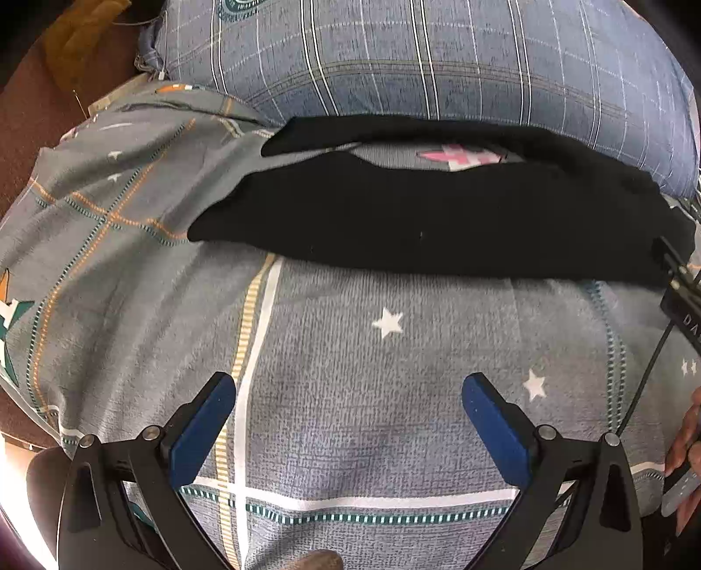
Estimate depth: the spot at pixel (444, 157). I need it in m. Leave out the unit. 0.230
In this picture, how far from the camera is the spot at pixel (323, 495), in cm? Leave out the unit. 10.3
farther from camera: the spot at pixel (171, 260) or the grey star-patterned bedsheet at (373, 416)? spot at pixel (171, 260)
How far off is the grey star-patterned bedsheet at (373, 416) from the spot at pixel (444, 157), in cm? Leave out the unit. 23.8
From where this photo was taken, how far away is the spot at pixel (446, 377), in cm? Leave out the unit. 12.3
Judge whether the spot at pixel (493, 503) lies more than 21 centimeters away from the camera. no
